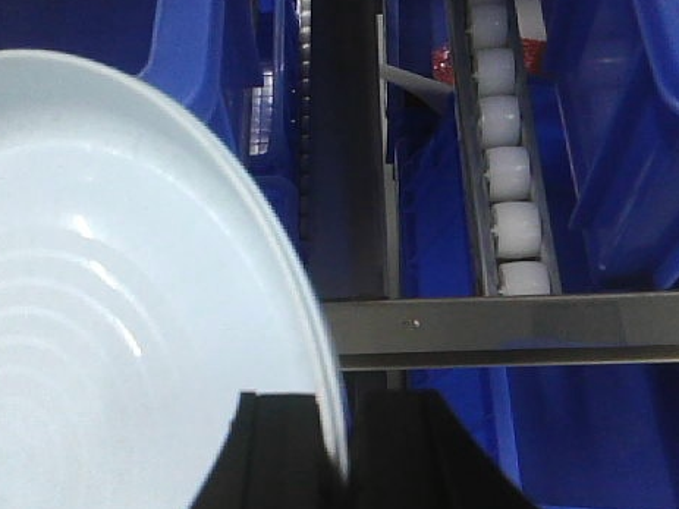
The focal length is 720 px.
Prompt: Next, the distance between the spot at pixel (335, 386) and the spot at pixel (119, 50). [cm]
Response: 43.5

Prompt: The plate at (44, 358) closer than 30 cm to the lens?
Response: yes

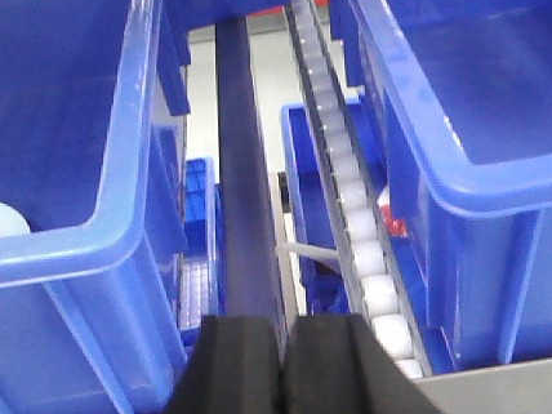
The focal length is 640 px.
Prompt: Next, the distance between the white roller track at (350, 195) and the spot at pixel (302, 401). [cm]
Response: 44.2

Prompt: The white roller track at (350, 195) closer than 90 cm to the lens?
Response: yes

